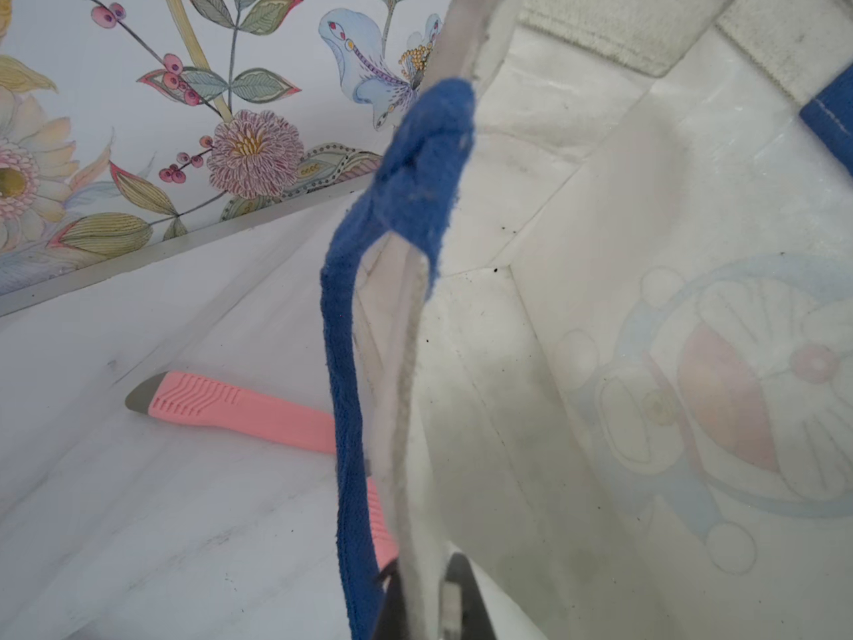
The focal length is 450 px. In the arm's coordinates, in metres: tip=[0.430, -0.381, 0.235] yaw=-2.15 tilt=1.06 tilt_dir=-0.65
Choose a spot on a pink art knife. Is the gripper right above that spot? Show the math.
Pink art knife: pixel (231, 409)
Where the gripper would land: (388, 623)
Gap right in the image ~ -0.119 m
Gap up in the image ~ 0.119 m
Image right, in the arm's axes = (cos(yaw), sin(yaw)) = (cos(-2.15), sin(-2.15)) = (-0.547, -0.837)
Image up, in the arm's axes = (-sin(yaw), cos(yaw)) = (0.837, -0.547)
Move = gap right * image right + gap up * image up = -0.119 * (-0.547, -0.837) + 0.119 * (0.837, -0.547) = (0.165, 0.035) m
New position = tip + move = (0.430, -0.381) + (0.165, 0.035) = (0.595, -0.346) m
Length of the move = sqrt(0.165**2 + 0.035**2) = 0.169 m
Lined up (within 0.02 m)? 0.169 >= 0.02, so no
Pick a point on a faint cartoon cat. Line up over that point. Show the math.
Faint cartoon cat: pixel (768, 382)
Where the gripper would land: (388, 623)
Gap right in the image ~ 0.173 m
Gap up in the image ~ 0.090 m
Image right, in the arm's axes = (cos(yaw), sin(yaw)) = (cos(-2.15), sin(-2.15)) = (-0.547, -0.837)
Image up, in the arm's axes = (-sin(yaw), cos(yaw)) = (0.837, -0.547)
Move = gap right * image right + gap up * image up = 0.173 * (-0.547, -0.837) + 0.090 * (0.837, -0.547) = (-0.019, -0.194) m
New position = tip + move = (0.430, -0.381) + (-0.019, -0.194) = (0.411, -0.575) m
Length of the move = sqrt((-0.019)**2 + (-0.194)**2) = 0.195 m
Lined up to begin with (within 0.02 m)? 0.195 >= 0.02, so no
